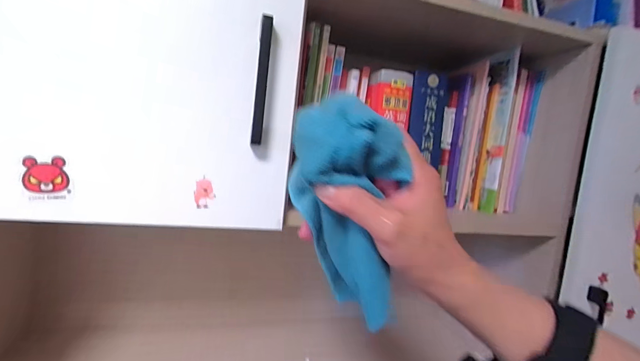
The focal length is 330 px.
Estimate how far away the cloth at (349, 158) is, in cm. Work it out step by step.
Edges: (359, 99), (338, 301)
Real size ≈ 14.8 cm
Size in the image = √((359 - 338)² + (301 - 99)²) = 203 px
Depth = focal length · real size / size in the image = 330 · 14.8 / 203 = 24.1 cm
